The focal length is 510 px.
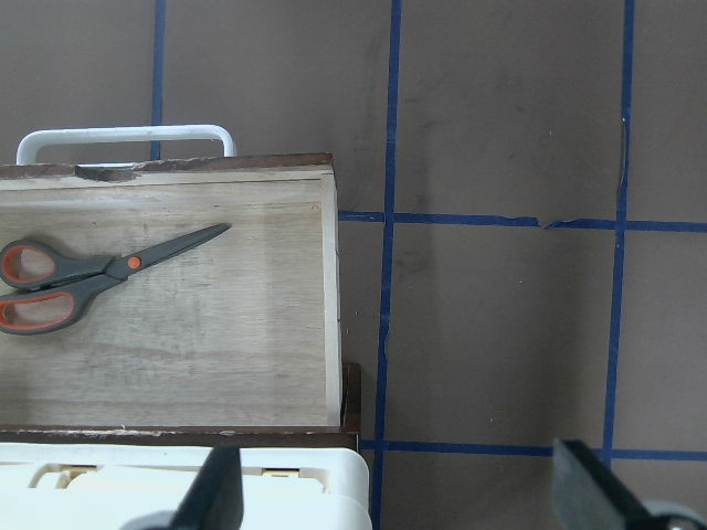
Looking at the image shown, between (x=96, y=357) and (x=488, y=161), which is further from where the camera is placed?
(x=488, y=161)

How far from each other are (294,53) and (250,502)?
0.429m

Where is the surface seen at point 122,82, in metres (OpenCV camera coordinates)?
(-0.247, -0.186, 0.528)

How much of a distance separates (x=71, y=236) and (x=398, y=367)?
0.326m

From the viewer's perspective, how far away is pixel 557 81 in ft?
1.707

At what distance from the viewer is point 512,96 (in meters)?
0.522

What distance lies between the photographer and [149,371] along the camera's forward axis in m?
0.413

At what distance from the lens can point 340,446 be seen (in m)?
0.322

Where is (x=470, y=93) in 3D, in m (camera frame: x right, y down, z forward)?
(0.112, -0.172, 0.522)

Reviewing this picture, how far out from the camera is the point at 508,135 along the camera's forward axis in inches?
20.59

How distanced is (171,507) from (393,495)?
0.331 m

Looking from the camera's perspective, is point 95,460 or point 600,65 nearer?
point 95,460

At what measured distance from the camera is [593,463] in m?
0.128

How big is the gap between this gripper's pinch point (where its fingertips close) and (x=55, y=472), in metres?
0.242

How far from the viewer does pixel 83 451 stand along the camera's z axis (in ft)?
1.038

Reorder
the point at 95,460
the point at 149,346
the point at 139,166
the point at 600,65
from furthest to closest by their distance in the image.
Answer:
the point at 600,65
the point at 149,346
the point at 139,166
the point at 95,460

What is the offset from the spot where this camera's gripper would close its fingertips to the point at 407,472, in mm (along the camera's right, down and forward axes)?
(38, 161, 375)

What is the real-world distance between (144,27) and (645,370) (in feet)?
2.065

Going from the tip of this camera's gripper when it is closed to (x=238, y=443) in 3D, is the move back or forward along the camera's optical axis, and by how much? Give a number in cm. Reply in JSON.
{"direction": "forward", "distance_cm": 16.5}

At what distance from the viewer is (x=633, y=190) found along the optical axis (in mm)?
523

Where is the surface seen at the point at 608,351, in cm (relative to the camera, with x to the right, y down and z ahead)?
(25.7, 9.3, 52.9)

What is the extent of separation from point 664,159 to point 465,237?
0.218m

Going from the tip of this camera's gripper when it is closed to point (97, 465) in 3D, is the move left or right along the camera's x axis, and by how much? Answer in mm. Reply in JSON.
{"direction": "left", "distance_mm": 166}

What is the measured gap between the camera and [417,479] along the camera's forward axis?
53.5 cm

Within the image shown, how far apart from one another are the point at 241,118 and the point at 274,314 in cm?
23.1

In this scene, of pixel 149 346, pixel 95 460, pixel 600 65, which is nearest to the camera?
pixel 95 460

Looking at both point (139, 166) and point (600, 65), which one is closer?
point (139, 166)
